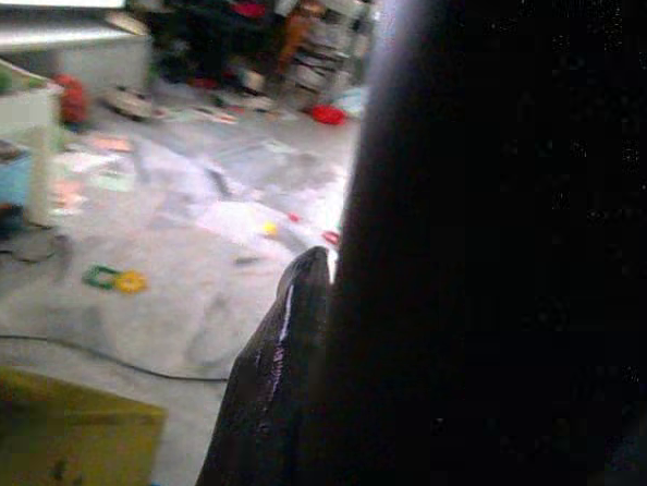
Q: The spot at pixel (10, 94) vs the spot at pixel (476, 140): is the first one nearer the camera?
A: No
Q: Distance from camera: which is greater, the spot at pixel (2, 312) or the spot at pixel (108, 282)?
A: spot at pixel (108, 282)
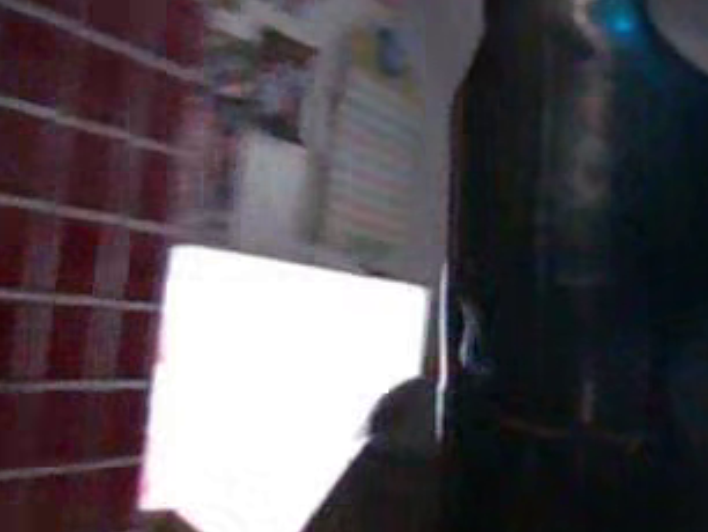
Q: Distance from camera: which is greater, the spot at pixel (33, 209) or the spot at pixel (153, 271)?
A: spot at pixel (153, 271)
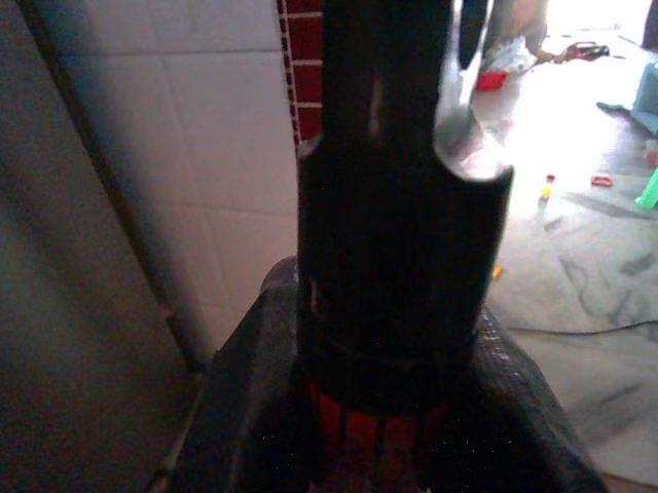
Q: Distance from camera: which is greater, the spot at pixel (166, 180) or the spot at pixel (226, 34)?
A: spot at pixel (166, 180)
